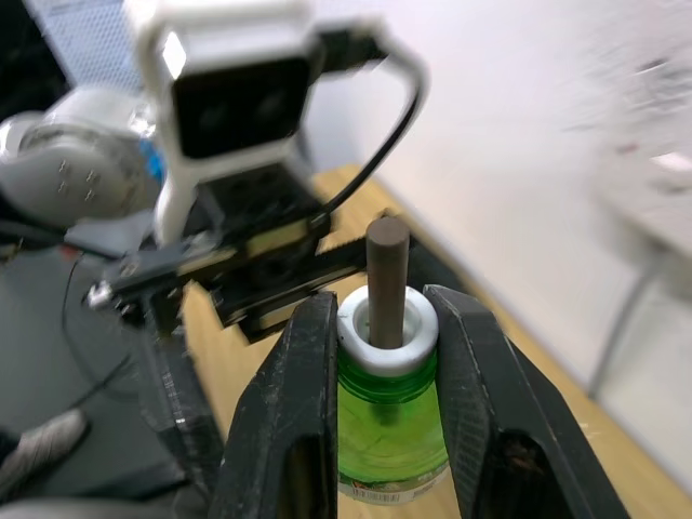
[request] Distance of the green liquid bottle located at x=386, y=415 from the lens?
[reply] 91 millimeters
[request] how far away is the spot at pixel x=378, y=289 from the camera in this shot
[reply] 78 millimeters
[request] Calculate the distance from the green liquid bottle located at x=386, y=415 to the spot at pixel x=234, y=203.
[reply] 87 millimeters
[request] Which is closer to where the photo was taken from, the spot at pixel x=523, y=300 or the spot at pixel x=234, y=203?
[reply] the spot at pixel x=234, y=203
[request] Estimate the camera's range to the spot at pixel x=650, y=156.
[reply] 216 millimeters
